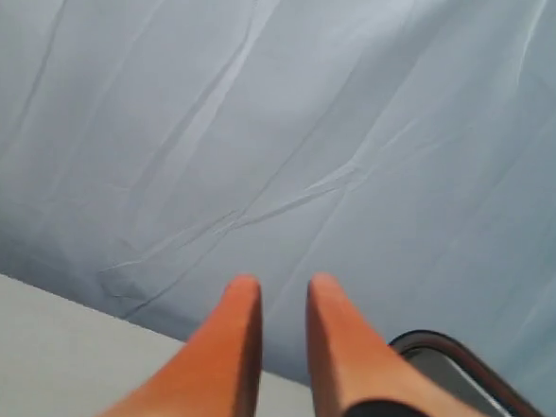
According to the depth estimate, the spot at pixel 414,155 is 79.1 cm from the camera.
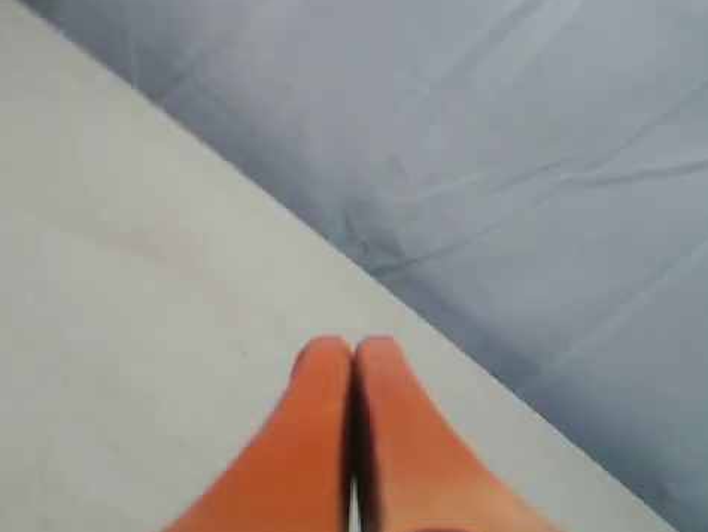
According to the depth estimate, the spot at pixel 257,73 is 70.8 cm from the camera.
